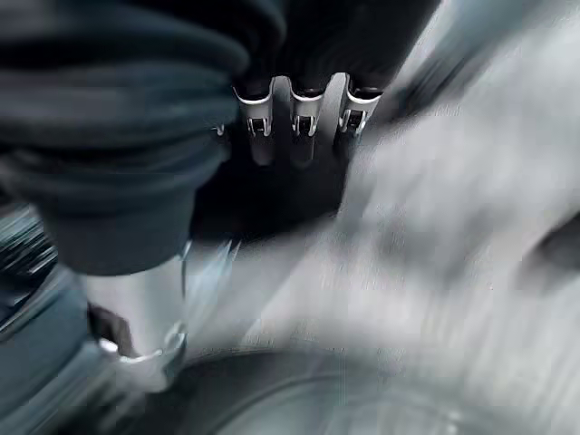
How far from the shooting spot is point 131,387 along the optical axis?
0.183 metres

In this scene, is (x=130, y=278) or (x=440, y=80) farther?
(x=440, y=80)

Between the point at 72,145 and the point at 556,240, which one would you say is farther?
the point at 556,240

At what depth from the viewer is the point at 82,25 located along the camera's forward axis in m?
0.041

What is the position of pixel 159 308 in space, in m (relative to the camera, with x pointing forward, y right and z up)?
(0.072, -0.029, -0.020)

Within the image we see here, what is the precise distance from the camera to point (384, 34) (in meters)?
0.079

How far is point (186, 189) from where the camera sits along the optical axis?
6.3 centimetres

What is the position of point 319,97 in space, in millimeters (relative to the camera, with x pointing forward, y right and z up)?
(133, 20, 62)

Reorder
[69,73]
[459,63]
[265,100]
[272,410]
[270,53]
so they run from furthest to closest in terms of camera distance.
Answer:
[459,63] > [272,410] > [265,100] > [270,53] > [69,73]

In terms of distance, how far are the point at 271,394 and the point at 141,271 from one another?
0.606 ft

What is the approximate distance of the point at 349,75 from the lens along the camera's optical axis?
100 mm

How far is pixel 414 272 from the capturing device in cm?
47.1

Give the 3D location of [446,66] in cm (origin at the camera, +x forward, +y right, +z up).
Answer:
(37.5, 22.3, 21.4)

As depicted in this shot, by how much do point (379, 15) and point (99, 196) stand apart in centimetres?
7.9

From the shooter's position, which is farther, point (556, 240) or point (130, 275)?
point (556, 240)

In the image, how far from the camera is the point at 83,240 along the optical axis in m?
0.057

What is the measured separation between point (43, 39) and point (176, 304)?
6.0 cm

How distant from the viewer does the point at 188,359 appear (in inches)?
8.32

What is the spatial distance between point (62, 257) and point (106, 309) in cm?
1.6

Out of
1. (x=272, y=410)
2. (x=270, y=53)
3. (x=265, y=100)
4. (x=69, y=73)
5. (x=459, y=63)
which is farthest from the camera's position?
(x=459, y=63)

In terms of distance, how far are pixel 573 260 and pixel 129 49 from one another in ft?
1.802

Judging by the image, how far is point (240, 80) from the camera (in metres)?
0.098
